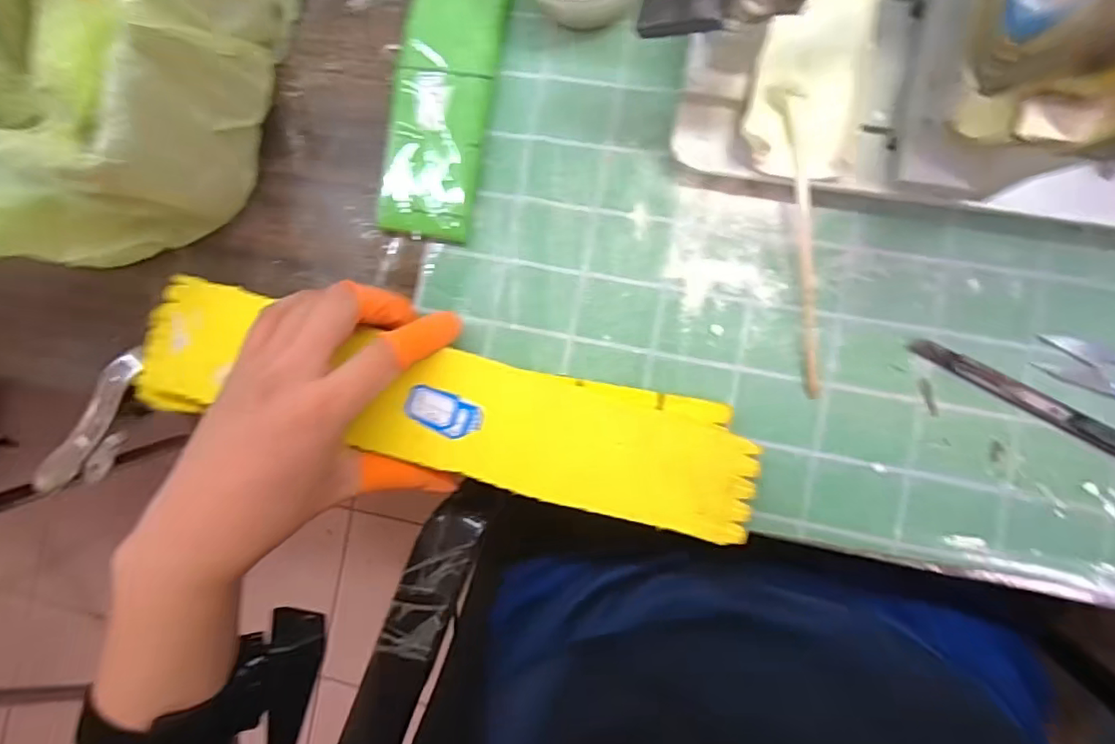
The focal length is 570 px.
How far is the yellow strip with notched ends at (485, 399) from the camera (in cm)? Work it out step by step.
Endpoints: (144, 336), (756, 482)
Real span ≈ 35.3 cm
Apparent span = √((756 − 144)² + (482 − 336)²) = 629 px
Distance = focal length × real span / apparent span = 570 × 35.3 / 629 = 32.0 cm
